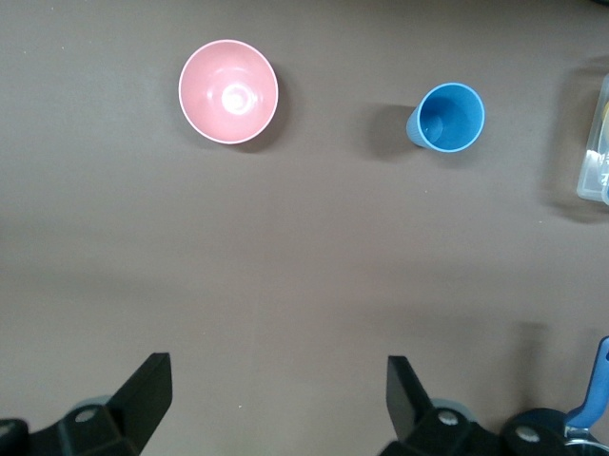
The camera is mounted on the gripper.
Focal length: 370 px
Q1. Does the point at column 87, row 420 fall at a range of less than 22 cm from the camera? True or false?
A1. True

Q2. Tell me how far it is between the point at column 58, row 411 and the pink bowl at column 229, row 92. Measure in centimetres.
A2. That's roughly 61.7 cm.

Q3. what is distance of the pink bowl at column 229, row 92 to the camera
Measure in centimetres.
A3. Maybe 53.7 cm.

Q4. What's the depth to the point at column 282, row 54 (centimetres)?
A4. The point at column 282, row 54 sits about 53.8 cm away.

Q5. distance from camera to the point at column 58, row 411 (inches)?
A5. It's 25.0 in away.

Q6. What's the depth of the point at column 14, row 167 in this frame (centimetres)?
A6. 56.9 cm from the camera.

